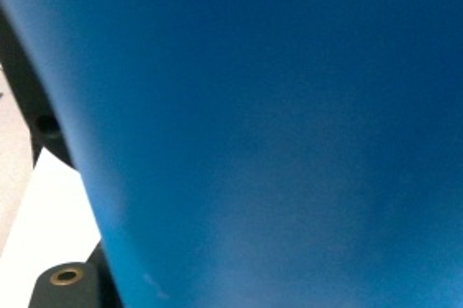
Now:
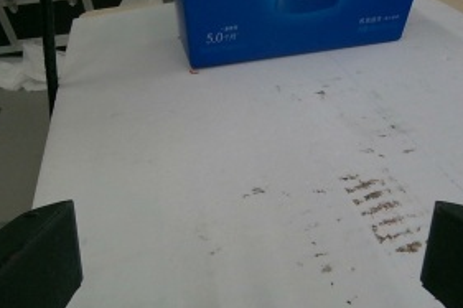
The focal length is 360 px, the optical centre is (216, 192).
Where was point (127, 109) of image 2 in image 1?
hidden
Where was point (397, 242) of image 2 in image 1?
out of view
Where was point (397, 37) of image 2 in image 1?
out of view
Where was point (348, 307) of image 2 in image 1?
out of view
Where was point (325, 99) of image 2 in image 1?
hidden
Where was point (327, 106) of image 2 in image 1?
hidden
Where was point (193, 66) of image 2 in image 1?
hidden
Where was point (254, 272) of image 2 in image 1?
out of view
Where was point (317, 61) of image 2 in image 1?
hidden
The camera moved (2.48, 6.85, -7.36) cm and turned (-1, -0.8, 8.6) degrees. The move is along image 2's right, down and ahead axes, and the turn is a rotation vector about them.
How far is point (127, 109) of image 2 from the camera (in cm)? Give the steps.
Match in image 1: hidden, so can't triangulate
Depth ≈ 34.3 cm
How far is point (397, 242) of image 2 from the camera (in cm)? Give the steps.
Match in image 1: out of view, so can't triangulate
Depth ≈ 22.0 cm
